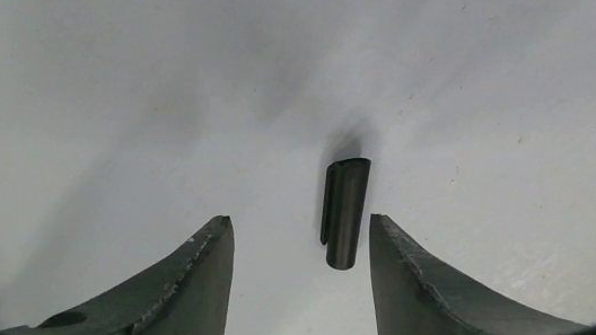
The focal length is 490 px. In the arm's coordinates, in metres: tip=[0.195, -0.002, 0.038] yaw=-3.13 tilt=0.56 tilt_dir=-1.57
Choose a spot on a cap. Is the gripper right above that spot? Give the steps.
Cap: pixel (344, 213)
Where the gripper would land: (300, 194)
Gap right in the image ≈ 0.016 m
Gap up in the image ≈ -0.006 m
Image right, in the arm's axes = (cos(yaw), sin(yaw)) = (cos(-3.13), sin(-3.13)) = (-1.000, -0.012)
Image up, in the arm's axes = (-sin(yaw), cos(yaw)) = (0.012, -1.000)
Move = gap right * image right + gap up * image up = 0.016 * (-1.000, -0.012) + (-0.006) * (0.012, -1.000) = (-0.016, 0.006) m
Target = tip + move = (0.195, -0.002) + (-0.016, 0.006) = (0.179, 0.004) m
Length of the move = sqrt((-0.016)^2 + 0.006^2) = 0.017 m
Lined up (within 0.02 m)? 0.017 < 0.02, so yes
